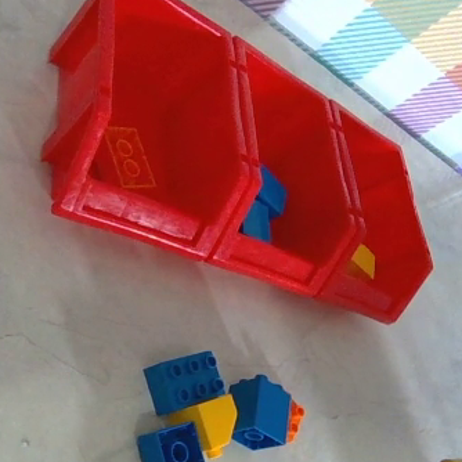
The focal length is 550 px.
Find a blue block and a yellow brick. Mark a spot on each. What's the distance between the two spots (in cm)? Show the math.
Blue block: pixel (173, 459), depth ≈ 32.1 cm
Yellow brick: pixel (212, 418), depth ≈ 33.9 cm
Offset in the image plane ≈ 3.2 cm
Depth offset = 33.9 - 32.1 = 1.8 cm
Total distance = √(offset in the image plane² + depth offset²) = √(3.2² + 1.8²) = 3.7 cm
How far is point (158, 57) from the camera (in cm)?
42.7
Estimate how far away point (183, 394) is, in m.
0.347
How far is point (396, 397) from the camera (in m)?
0.534
